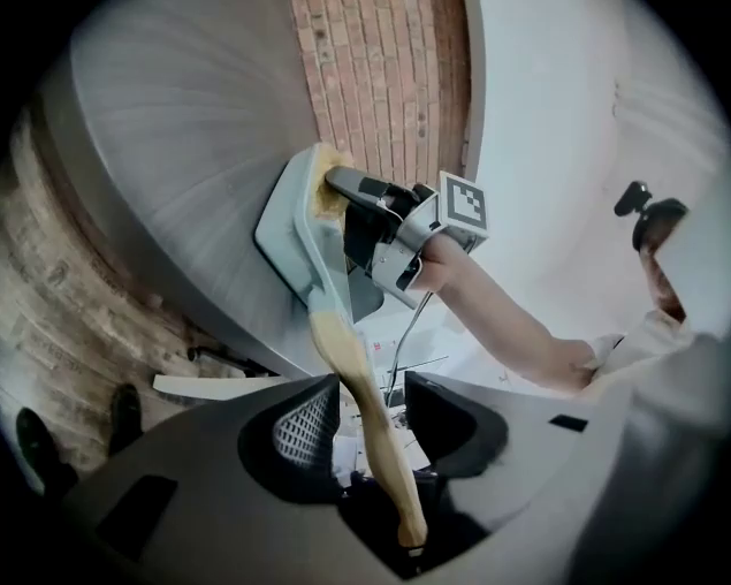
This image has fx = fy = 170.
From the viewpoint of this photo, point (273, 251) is 96 millimeters away.
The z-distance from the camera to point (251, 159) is 91 millimeters.
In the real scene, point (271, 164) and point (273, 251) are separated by 98 millimeters, point to point.
